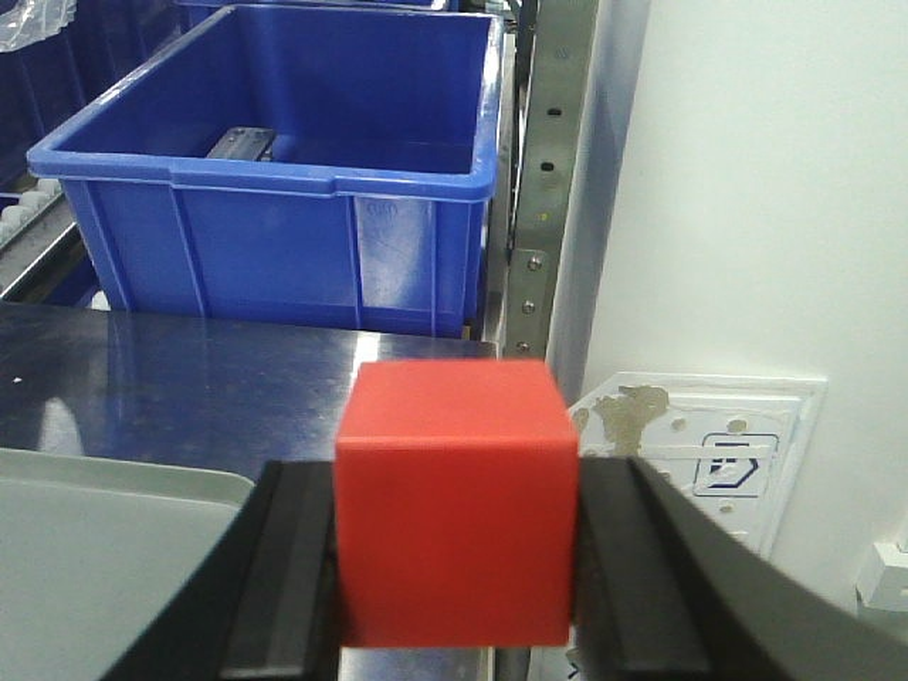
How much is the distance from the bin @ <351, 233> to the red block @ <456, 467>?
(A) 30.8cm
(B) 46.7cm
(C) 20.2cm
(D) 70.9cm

(B)

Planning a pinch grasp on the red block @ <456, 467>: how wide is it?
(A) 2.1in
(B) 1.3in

(B)

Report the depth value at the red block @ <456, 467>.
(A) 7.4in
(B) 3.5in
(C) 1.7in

(B)

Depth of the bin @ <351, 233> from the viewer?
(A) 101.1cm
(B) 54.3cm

(B)

